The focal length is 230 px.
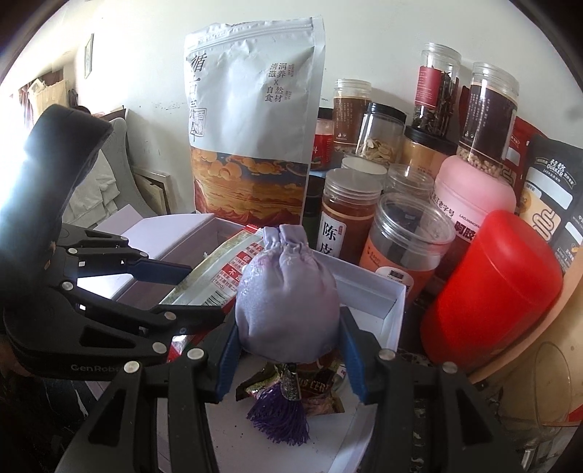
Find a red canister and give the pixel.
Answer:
(492, 288)

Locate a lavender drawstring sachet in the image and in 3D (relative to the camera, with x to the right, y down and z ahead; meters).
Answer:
[284, 295], at (-0.003, 0.026, 0.097)

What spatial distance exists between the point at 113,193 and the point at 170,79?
0.462m

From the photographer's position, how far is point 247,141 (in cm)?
20.1

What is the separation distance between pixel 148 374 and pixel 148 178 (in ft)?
3.245

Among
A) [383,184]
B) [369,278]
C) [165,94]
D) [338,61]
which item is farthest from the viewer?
[165,94]

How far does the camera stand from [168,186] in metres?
0.769

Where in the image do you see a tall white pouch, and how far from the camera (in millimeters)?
(255, 127), 192 millimeters

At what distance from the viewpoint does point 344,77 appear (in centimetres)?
30.1

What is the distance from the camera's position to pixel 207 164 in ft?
0.782

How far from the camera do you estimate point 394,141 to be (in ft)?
0.870

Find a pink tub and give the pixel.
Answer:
(474,197)

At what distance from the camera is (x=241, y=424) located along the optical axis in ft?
0.420

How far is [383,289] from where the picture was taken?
20.0 cm

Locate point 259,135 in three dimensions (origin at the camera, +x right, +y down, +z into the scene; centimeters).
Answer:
(-2.9, -9.5, 19.4)

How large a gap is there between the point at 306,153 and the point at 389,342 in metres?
0.182

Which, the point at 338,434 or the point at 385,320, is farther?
the point at 385,320

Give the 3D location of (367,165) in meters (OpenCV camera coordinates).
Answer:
(0.096, -0.091, 0.262)

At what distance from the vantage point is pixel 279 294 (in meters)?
0.098

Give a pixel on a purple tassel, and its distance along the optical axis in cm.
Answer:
(280, 419), 9.9 cm

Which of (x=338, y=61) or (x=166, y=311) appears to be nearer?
(x=166, y=311)

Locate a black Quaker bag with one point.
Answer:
[554,197]

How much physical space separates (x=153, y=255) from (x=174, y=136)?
59.9 centimetres
